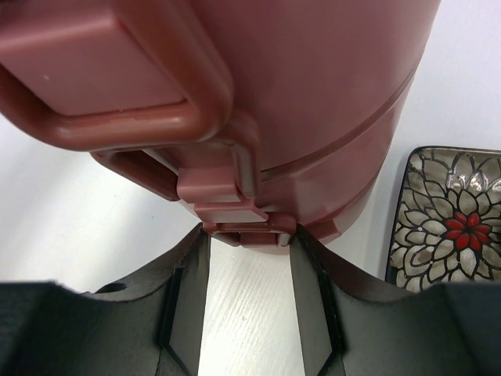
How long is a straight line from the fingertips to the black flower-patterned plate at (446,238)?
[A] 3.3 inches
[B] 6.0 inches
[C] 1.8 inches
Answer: [B] 6.0 inches
